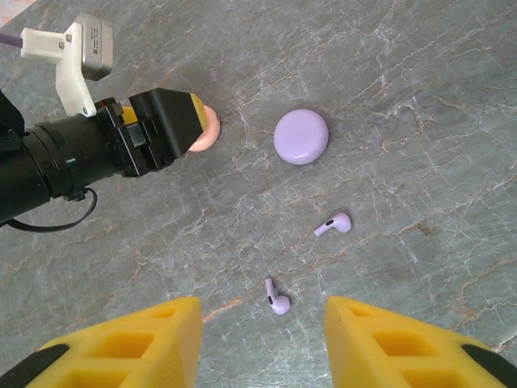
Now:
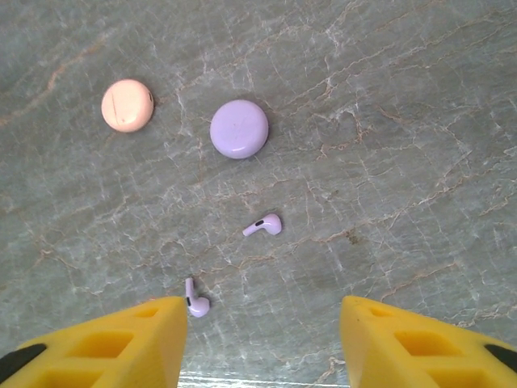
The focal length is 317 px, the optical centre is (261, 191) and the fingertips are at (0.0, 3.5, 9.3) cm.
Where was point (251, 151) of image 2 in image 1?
[314, 156]
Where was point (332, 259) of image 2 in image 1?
[405, 251]
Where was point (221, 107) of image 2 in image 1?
[282, 118]
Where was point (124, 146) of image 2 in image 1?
[198, 165]
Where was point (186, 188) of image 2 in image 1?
[256, 197]
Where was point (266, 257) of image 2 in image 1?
[339, 254]
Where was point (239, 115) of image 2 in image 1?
[299, 124]
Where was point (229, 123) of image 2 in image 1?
[291, 132]
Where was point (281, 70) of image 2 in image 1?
[334, 76]
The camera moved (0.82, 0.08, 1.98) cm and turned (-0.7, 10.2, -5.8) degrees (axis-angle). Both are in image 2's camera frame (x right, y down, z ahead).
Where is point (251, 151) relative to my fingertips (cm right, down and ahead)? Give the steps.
Match in image 1: (314, 156)
Lens distortion: small
With the camera's turn undone = (314, 156) rotated by (0.7, -10.2, 5.8) degrees = (261, 155)
Disparity in x = 261 - 251 = 10 px
Pixels from centre = 261 - 261 = 0 px
Depth = (focal length × move right - pixels from centre × move ahead) / disparity = (317 × 0.82 - 0 × 1.98) / 10 = (259.94 - 0) / 10 = 259.94 / 10 = 26.0 cm
Right of the camera = (x - centre x) × depth / focal length = (251 - 261) × 26.0 / 317 = -0.8 cm
Down from the camera = (y - centre y) × depth / focal length = (151 - 191) × 26.0 / 317 = -3.3 cm
Offset = (right, down, depth) - fingertips = (-0.8, -3.3, 26.0) - (0.0, 3.5, 9.3) = (-0.8, -6.8, 16.7) cm
Is that point where the fingertips would close? no
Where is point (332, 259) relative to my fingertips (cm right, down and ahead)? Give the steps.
Match in image 1: (405, 251)
Lens distortion: small
With the camera's turn undone = (405, 251) rotated by (0.7, -10.2, 5.8) degrees = (335, 254)
Disparity in y = 254 - 259 = -5 px, too small to triangulate
Estimated depth ≈ 24.3 cm
Right of the camera = (x - centre x) × depth / focal length = (332 - 261) × 24.3 / 317 = 5.4 cm
Down from the camera = (y - centre y) × depth / focal length = (259 - 191) × 24.3 / 317 = 5.2 cm
Offset = (right, down, depth) - fingertips = (5.4, 5.2, 24.3) - (0.0, 3.5, 9.3) = (5.4, 1.7, 15.0) cm
Is that point where the fingertips would close? no
